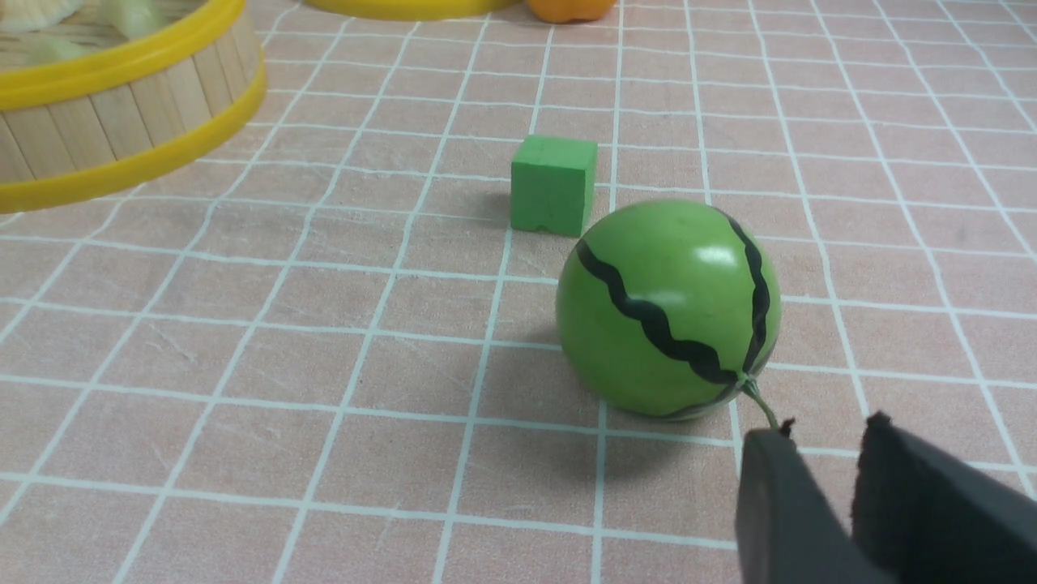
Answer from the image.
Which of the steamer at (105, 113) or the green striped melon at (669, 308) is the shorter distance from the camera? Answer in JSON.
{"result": "green striped melon"}
